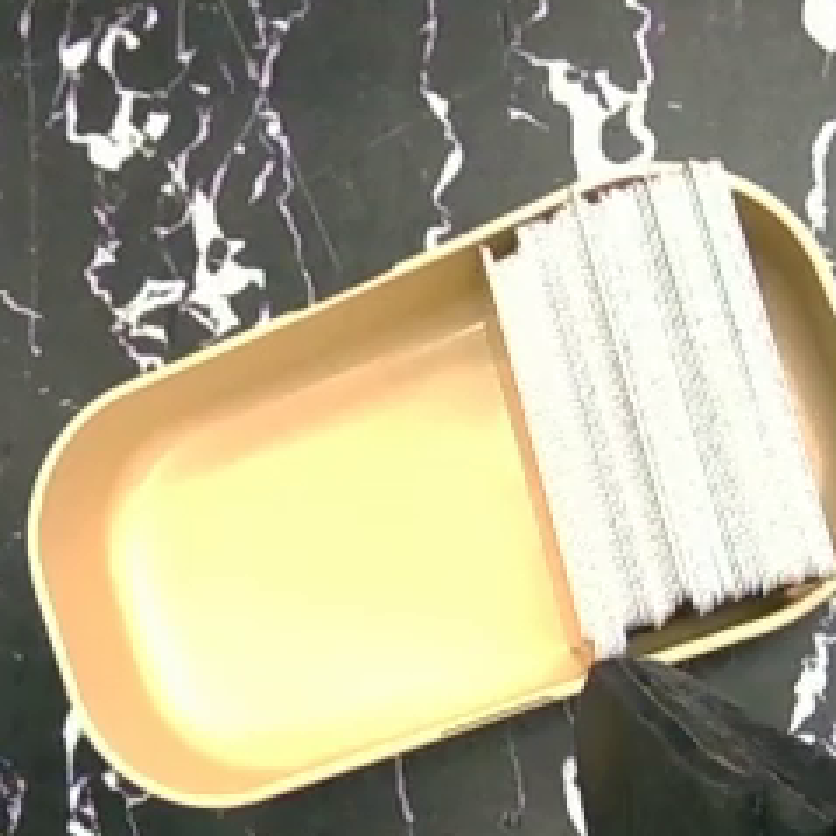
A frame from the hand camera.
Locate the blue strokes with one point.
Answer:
I can't tell, because I don't see any blue strokes.
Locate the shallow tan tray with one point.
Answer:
(281, 564)
